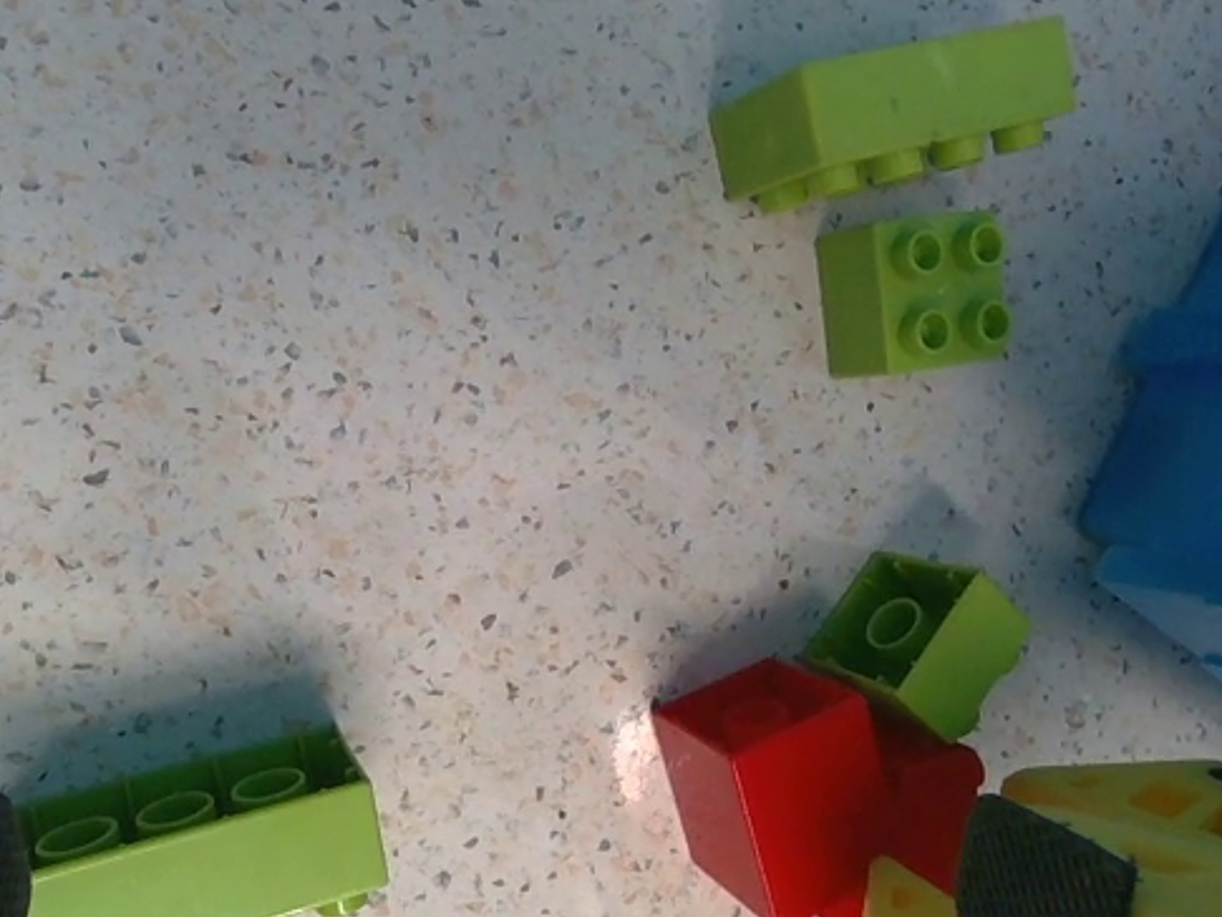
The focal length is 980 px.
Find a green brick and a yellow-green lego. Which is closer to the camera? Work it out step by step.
Green brick: pixel (850, 122), depth ≈ 18.0 cm
Yellow-green lego: pixel (913, 290), depth ≈ 20.1 cm
Comparison: 18.0 < 20.1
Closer: green brick
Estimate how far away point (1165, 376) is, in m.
0.235
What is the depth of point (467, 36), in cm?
18.9
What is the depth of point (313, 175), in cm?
18.2
